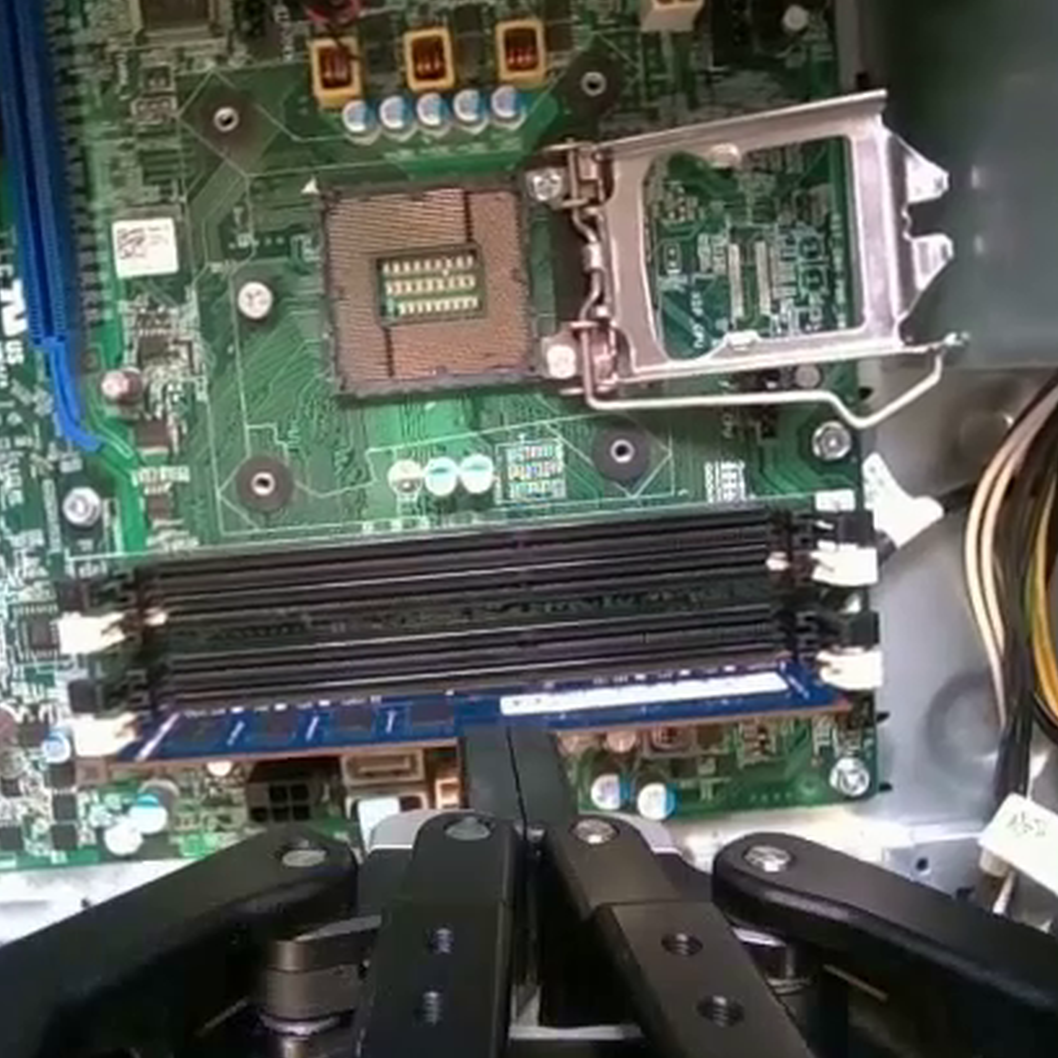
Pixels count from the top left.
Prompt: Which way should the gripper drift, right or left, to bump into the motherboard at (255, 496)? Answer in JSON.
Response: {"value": "left"}

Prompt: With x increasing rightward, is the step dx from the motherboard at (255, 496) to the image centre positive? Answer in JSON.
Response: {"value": "yes"}

